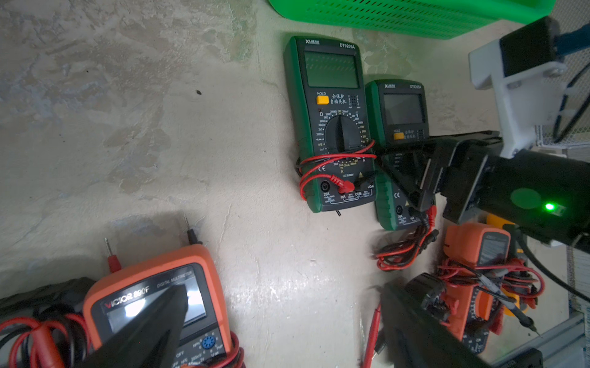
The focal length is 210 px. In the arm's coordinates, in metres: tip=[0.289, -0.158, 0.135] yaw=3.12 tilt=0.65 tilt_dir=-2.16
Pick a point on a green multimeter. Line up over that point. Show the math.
Green multimeter: at (322, 62)
Spot straight below the gripper: (243, 241)
Gap right in the picture ≈ 0.072 m
Gap up in the picture ≈ 0.170 m
Picture right, in the arm's axes = (cos(yaw), sin(yaw)) = (cos(3.12), sin(3.12)) = (-1.000, 0.022)
Picture up, in the arm's axes = (-sin(yaw), cos(yaw)) = (-0.022, -1.000)
Move = gap right × picture right + gap up × picture up = 0.072 × (-1.000, 0.022) + 0.170 × (-0.022, -1.000) = (-0.076, -0.168) m
Goal = tip + move = (0.289, -0.158) + (-0.076, -0.168) = (0.213, -0.326) m
Length of the move = √((-0.076)² + (-0.168)²) = 0.184 m
Already lined up (within 0.02 m)? 0.184 ≥ 0.02, so no
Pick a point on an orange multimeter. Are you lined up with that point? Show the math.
Orange multimeter: at (121, 294)
Spot straight below the gripper: (243, 241)
Gap right in the picture ≈ -0.085 m
Gap up in the picture ≈ -0.017 m
Picture right, in the arm's axes = (cos(yaw), sin(yaw)) = (cos(3.12), sin(3.12)) = (-1.000, 0.022)
Picture up, in the arm's axes = (-sin(yaw), cos(yaw)) = (-0.022, -1.000)
Move = gap right × picture right + gap up × picture up = -0.085 × (-1.000, 0.022) + (-0.017) × (-0.022, -1.000) = (0.085, 0.015) m
Goal = tip + move = (0.289, -0.158) + (0.085, 0.015) = (0.374, -0.143) m
Length of the move = √(0.085² + 0.015²) = 0.086 m
Lined up (within 0.02 m)? 0.086 ≥ 0.02, so no
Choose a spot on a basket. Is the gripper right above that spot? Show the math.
Basket: at (441, 19)
Spot straight below the gripper: (243, 241)
Gap right in the picture ≈ 0.216 m
Gap up in the picture ≈ 0.233 m
Picture right, in the arm's axes = (cos(yaw), sin(yaw)) = (cos(3.12), sin(3.12)) = (-1.000, 0.022)
Picture up, in the arm's axes = (-sin(yaw), cos(yaw)) = (-0.022, -1.000)
Move = gap right × picture right + gap up × picture up = 0.216 × (-1.000, 0.022) + 0.233 × (-0.022, -1.000) = (-0.221, -0.228) m
Goal = tip + move = (0.289, -0.158) + (-0.221, -0.228) = (0.068, -0.386) m
Length of the move = √((-0.221)² + (-0.228)²) = 0.318 m
Lined up (within 0.02 m)? 0.318 ≥ 0.02, so no
